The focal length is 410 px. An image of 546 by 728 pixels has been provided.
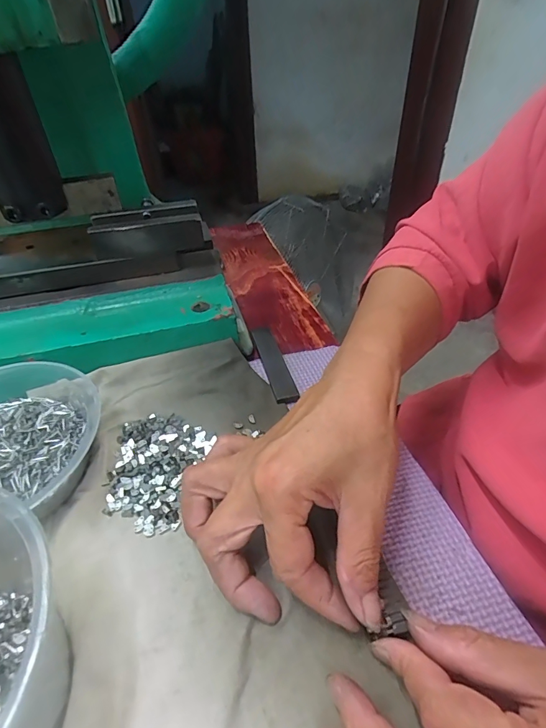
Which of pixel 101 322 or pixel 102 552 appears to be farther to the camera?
pixel 101 322

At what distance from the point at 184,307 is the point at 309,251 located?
1110 millimetres

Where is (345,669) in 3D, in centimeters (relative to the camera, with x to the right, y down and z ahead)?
(3.3, 13.8, 18.6)

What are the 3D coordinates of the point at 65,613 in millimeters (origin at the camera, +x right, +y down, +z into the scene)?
(-105, 127, 209)

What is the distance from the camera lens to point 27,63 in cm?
26.6

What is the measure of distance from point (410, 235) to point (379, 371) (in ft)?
0.497

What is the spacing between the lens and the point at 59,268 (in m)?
0.320

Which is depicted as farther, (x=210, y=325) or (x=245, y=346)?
(x=245, y=346)

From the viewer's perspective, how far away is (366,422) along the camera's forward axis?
0.196m

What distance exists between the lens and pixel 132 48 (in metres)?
0.433

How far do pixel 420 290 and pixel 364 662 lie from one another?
21.1cm

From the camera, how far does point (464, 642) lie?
17.1 cm

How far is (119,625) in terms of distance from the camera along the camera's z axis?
0.201m

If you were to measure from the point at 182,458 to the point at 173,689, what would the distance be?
4.69 inches

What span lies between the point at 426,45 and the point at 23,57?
1.367m

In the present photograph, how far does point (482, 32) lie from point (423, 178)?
1.381 feet

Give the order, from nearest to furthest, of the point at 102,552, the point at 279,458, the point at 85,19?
the point at 279,458 < the point at 102,552 < the point at 85,19

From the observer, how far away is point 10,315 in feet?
1.026

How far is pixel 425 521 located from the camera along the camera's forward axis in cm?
24.0

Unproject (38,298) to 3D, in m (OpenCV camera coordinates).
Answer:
(-0.188, -0.053, 0.329)

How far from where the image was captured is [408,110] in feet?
4.410

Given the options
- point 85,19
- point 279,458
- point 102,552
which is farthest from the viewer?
point 85,19

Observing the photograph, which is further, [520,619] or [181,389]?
[181,389]
